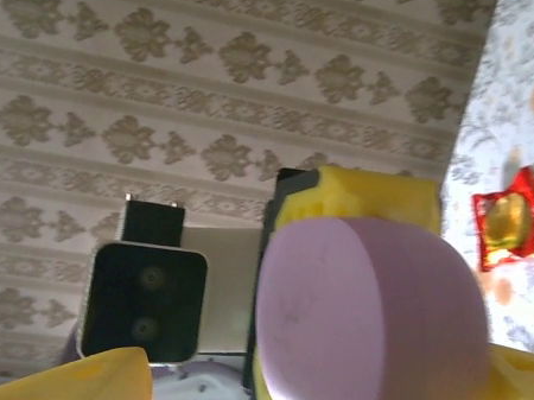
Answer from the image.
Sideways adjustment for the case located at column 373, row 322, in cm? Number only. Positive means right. +1.0
